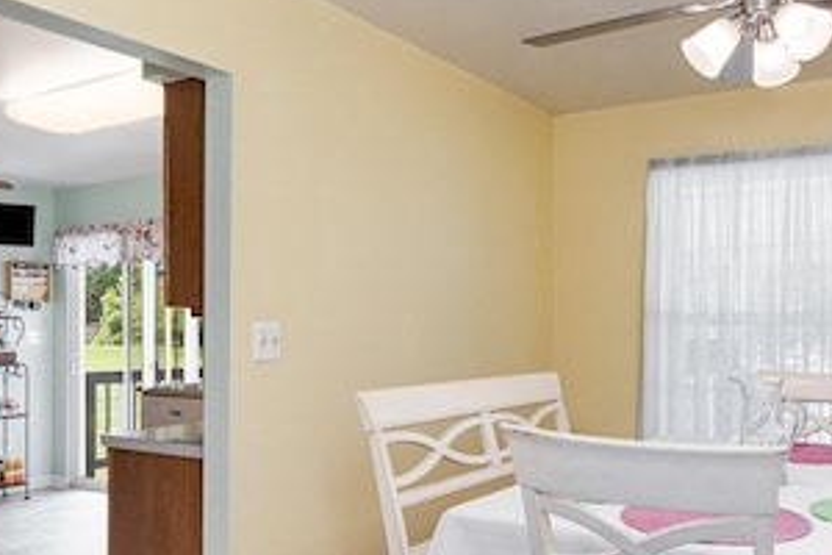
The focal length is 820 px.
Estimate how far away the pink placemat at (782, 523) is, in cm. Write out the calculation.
Opposite edges: (624, 524), (812, 525)
True size ≈ 36.4 cm
Size in pixels = √((812 − 624)² + (525 − 524)²) = 188 px
Distance from the camera = focal length × true size / size in pixels = 820 × 36.4 / 188 = 158.8 cm
